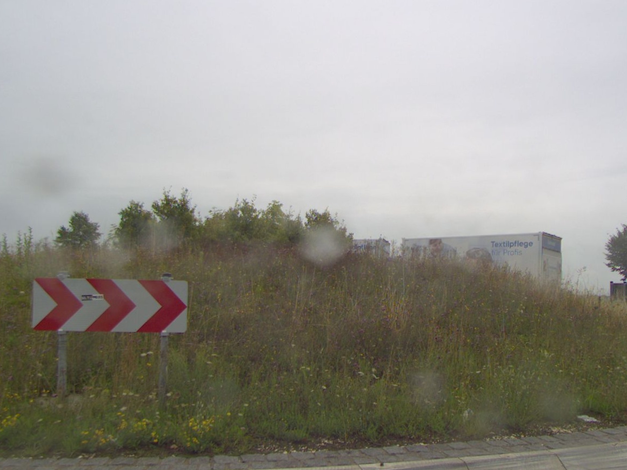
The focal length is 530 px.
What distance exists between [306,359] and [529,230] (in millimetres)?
20653

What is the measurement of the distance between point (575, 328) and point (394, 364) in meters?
4.27

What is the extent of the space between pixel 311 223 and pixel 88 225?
30652 millimetres

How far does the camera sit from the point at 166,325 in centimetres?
523

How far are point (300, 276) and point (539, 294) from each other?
17.3 ft

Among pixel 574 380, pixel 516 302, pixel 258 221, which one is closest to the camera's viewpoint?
pixel 574 380

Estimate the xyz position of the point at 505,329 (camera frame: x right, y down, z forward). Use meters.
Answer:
(3.08, 1.47, 8.52)

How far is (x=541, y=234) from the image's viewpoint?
23391mm

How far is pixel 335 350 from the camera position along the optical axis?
646cm

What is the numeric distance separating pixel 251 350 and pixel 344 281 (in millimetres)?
3363

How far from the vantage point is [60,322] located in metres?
5.15

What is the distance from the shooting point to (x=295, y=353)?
6196 mm

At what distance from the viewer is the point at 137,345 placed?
685 centimetres

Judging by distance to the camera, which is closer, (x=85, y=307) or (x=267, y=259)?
(x=85, y=307)

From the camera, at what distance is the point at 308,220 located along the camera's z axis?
16.1 metres

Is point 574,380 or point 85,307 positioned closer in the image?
point 85,307

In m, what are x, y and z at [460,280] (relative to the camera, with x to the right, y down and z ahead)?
(3.02, 0.89, 10.90)

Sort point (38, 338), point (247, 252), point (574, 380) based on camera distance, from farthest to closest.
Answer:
point (247, 252), point (38, 338), point (574, 380)

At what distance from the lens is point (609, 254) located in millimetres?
34819

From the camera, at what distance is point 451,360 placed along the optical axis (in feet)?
20.4

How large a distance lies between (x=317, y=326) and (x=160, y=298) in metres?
2.18

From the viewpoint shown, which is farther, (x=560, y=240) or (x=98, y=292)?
(x=560, y=240)

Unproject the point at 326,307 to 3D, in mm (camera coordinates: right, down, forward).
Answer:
(200, 1075, 8173)
